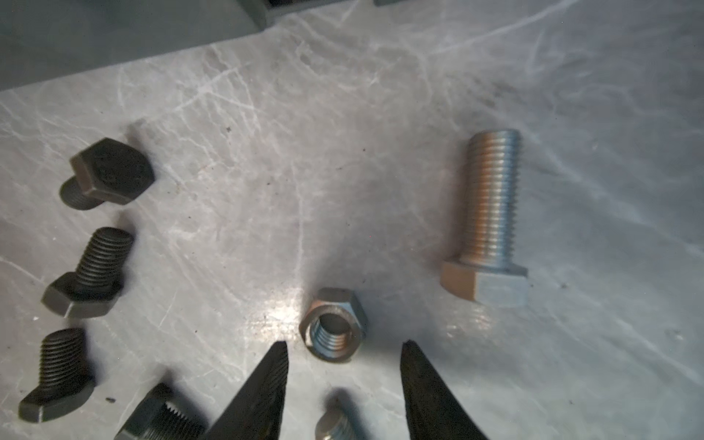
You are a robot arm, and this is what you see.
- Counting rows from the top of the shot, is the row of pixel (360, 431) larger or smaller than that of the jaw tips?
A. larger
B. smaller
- A. larger
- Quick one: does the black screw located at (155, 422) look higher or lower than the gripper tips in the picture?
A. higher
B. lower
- B. lower
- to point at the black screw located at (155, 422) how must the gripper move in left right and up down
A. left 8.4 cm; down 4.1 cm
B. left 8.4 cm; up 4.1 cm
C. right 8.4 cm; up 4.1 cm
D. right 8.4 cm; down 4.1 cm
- A. left 8.4 cm; down 4.1 cm
